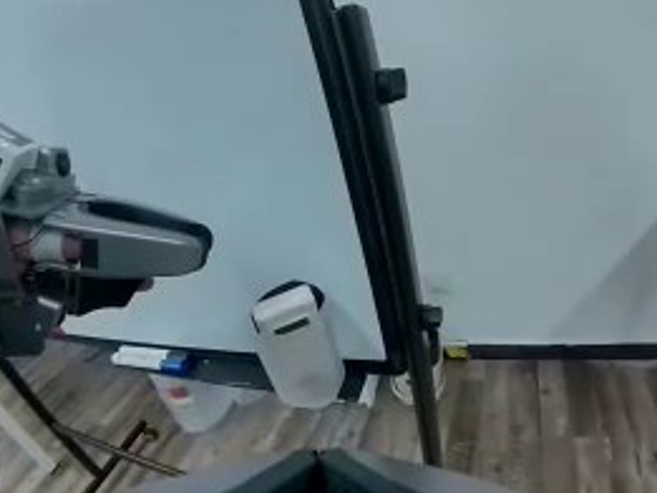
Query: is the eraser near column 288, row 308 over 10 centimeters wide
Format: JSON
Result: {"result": false}
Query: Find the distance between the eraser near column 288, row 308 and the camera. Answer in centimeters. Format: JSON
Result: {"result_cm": 32}
